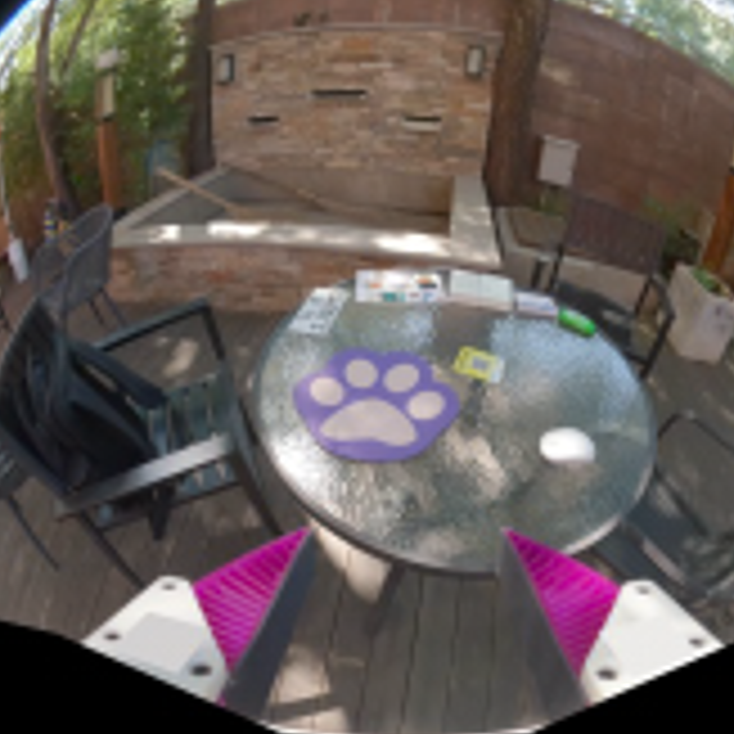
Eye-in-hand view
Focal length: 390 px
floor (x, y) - (421, 664)
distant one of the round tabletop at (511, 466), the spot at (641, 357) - the spot at (641, 357)
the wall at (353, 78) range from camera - 2.72 meters
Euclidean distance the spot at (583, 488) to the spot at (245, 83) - 3.99 meters
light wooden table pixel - no light wooden table in this image
